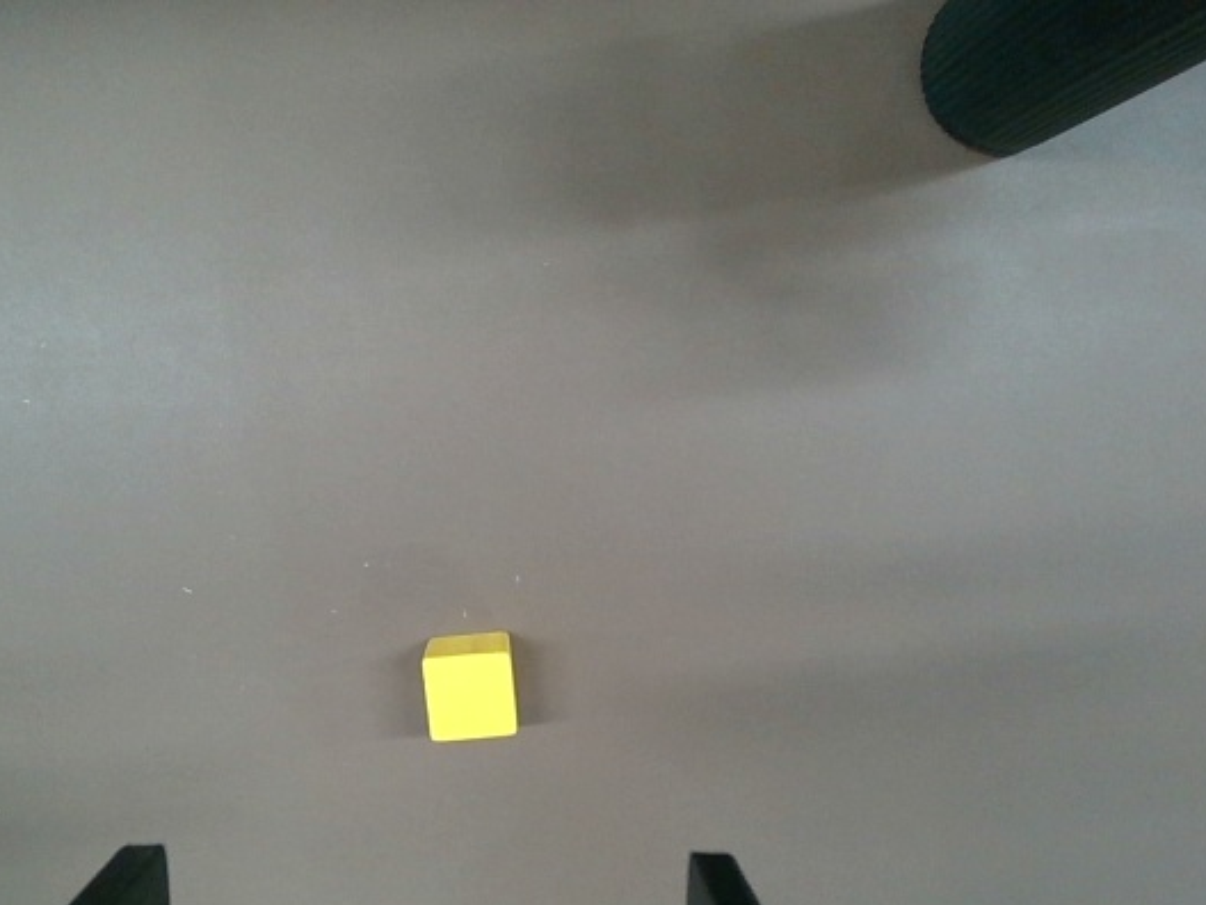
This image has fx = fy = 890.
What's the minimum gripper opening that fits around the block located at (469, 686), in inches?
2.1 inches.

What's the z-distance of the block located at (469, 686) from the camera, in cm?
49.2 centimetres.

